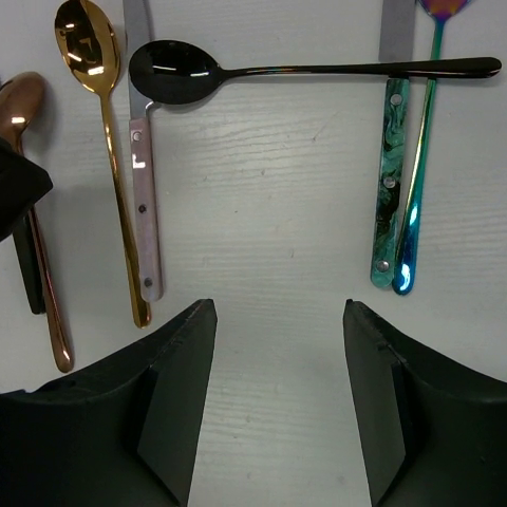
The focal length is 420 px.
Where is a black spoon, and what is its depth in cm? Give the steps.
Pixel: (171, 71)
Edges: (130, 72), (498, 72)
Size in pixels = 498 - 130 = 368 px
Actual size ≈ 20.6 cm
Depth = focal length · actual size / size in pixels = 420 · 20.6 / 368 = 23.5 cm
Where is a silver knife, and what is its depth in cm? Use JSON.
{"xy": [136, 18], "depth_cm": 26.6}
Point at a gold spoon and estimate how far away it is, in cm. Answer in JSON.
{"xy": [85, 32], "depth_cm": 25.1}
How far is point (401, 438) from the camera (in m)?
0.076
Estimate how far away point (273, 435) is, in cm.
24.2
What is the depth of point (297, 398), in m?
0.239
